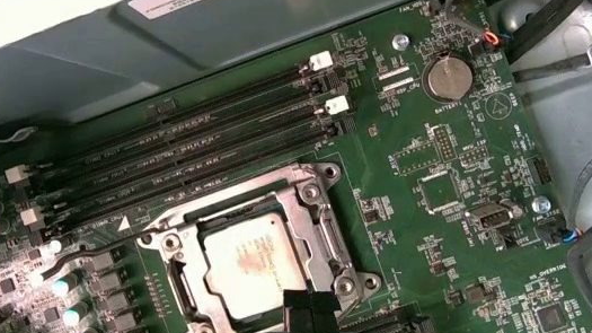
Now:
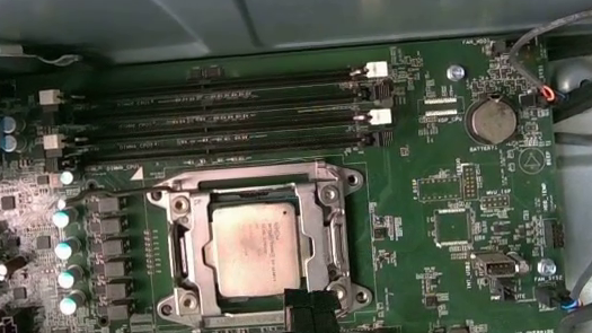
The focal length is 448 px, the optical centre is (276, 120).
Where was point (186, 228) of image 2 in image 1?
[183, 263]
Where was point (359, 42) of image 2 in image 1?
[299, 38]
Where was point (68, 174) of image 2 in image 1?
[55, 242]
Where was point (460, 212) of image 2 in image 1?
[443, 175]
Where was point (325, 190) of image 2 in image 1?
[305, 189]
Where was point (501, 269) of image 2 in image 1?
[495, 219]
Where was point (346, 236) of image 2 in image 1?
[339, 228]
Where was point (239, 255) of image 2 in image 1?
[240, 275]
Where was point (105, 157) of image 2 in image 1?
[87, 216]
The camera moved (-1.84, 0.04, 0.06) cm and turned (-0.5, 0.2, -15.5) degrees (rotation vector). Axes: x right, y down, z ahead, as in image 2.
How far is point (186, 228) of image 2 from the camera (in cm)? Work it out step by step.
In image 1: (183, 263)
Lens distortion: small
Corrected for the turn = (183, 263) rotated by (0.5, -0.2, 15.5) degrees = (147, 229)
Parallax in x = 147 - 186 = -39 px
Pixels from centre = 147 - 276 = -129 px
Depth = (focal length × move right - pixels from centre × move ahead) / parallax = (448 × (-1.84) - (-129) × 0.06) / (-39) = (-824.32 - (-7.74)) / (-39) = -816.58 / (-39) = 20.9 cm
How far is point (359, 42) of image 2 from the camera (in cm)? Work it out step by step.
In image 1: (299, 38)
Lens distortion: small
Corrected for the turn = (299, 38) rotated by (0.5, -0.2, 15.5) degrees = (319, 43)
Parallax in x = 319 - 359 = -40 px
Pixels from centre = 319 - 276 = 43 px
Depth = (focal length × move right - pixels from centre × move ahead) / parallax = (448 × (-1.84) - 43 × 0.06) / (-40) = (-824.32 - 2.58) / (-40) = -826.9 / (-40) = 20.7 cm
